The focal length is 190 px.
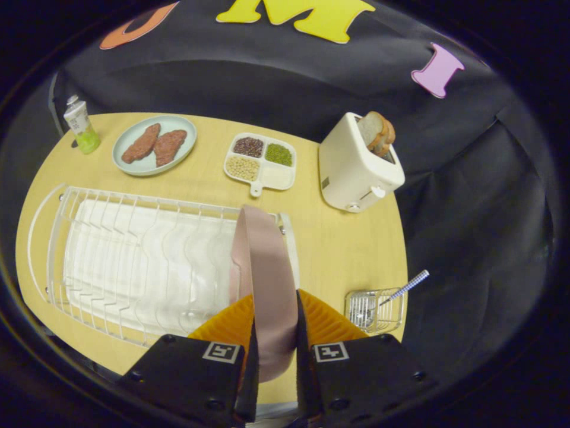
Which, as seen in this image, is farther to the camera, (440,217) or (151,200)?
(440,217)

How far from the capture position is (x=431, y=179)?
2.391 ft

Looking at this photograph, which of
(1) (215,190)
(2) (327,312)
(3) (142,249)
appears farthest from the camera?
(1) (215,190)

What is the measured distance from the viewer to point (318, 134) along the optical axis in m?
0.606

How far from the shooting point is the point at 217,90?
422mm

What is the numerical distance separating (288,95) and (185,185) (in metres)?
0.416

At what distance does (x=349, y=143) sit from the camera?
35.7 cm

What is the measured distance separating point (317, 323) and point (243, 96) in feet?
2.021

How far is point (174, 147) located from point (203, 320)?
0.424 m

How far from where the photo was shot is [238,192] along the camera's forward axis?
0.391 meters

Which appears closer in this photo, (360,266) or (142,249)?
(142,249)

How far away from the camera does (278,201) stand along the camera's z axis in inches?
16.40

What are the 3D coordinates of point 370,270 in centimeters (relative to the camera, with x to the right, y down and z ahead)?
(20.7, 15.3, 41.1)

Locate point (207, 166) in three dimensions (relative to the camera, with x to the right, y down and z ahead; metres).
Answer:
(-0.174, -0.124, 0.397)

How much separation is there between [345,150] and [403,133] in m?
0.437

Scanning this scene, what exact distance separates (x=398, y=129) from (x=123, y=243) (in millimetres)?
888

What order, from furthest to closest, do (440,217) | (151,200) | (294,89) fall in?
(440,217), (294,89), (151,200)

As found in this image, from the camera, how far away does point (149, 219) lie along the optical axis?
284 mm

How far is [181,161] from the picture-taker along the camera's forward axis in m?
0.379

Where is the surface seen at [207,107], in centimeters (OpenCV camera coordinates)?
(-24.2, -39.1, 48.2)

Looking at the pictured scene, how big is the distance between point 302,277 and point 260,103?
560 millimetres

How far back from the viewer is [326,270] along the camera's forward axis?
0.380 metres
